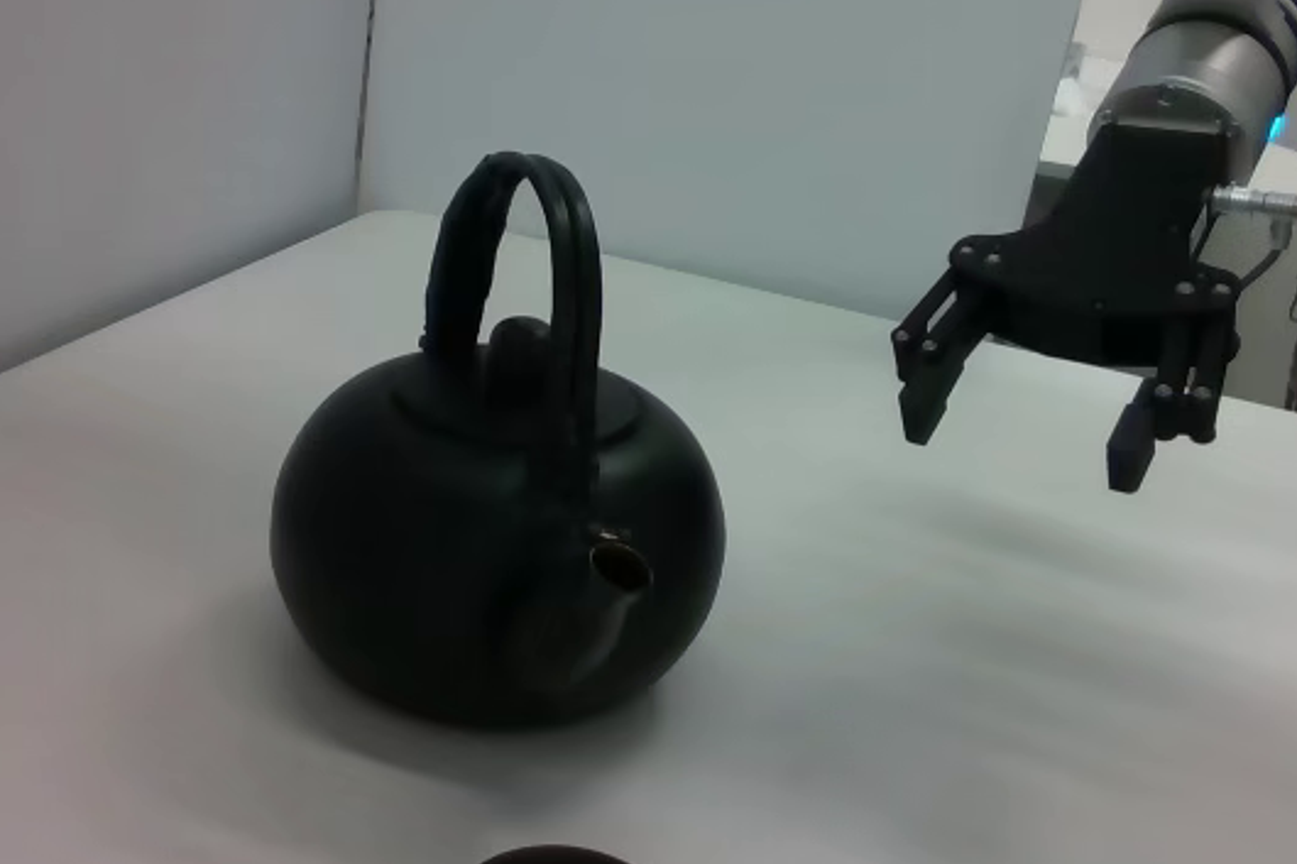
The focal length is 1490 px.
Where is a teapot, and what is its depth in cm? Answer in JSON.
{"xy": [497, 517], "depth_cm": 38.8}
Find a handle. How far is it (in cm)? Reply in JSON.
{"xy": [478, 216], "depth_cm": 43.0}
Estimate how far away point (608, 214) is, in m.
0.897
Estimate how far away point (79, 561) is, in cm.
48.4
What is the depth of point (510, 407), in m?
0.412
